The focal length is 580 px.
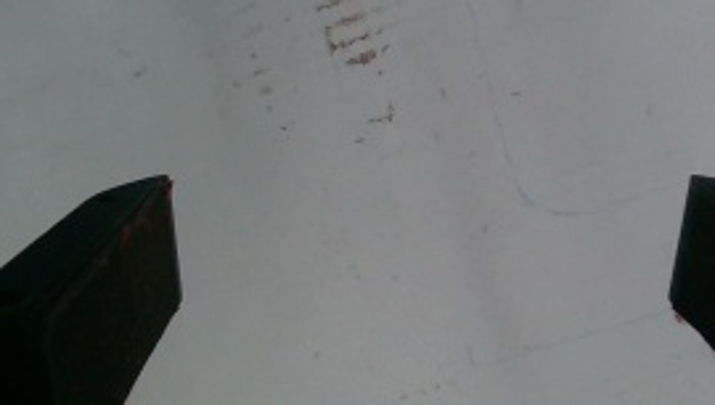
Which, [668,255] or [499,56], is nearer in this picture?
[499,56]

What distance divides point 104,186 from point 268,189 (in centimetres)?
9.3

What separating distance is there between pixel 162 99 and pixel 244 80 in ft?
0.153

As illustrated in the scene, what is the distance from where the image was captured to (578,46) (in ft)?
0.995

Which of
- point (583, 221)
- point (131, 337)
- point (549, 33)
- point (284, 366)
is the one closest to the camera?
point (131, 337)

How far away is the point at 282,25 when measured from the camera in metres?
0.304

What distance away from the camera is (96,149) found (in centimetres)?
32.2

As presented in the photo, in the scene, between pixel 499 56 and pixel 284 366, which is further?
pixel 284 366

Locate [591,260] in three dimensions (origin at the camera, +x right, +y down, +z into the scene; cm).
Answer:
(13.4, 3.3, 32.8)

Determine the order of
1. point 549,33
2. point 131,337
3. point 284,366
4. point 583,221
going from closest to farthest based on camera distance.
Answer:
1. point 131,337
2. point 549,33
3. point 583,221
4. point 284,366

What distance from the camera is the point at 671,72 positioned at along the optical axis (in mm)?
306

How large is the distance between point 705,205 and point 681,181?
0.263 meters

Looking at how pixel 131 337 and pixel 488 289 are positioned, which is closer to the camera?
pixel 131 337

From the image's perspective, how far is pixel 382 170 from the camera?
12.58 inches

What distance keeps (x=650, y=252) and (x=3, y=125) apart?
0.370 m

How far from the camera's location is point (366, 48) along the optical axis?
306 millimetres

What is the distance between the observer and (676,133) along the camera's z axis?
312 millimetres

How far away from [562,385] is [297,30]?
255 mm

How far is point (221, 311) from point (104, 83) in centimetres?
14.4

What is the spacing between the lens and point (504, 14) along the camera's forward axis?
30.0 centimetres

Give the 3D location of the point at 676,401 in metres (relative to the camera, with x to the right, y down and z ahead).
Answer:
(0.191, 0.118, 0.345)

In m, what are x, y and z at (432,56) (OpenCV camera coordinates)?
(0.041, -0.079, 0.306)

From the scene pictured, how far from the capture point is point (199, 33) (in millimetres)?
307
